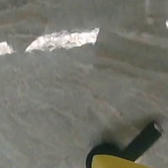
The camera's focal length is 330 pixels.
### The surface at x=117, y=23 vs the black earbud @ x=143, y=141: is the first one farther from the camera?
no

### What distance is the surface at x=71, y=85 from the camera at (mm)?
116mm

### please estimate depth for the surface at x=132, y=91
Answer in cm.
11.7cm

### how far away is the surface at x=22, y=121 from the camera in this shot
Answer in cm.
12.9cm

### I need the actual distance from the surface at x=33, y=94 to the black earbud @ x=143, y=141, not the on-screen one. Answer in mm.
43mm

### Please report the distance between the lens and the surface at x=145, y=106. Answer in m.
0.121m

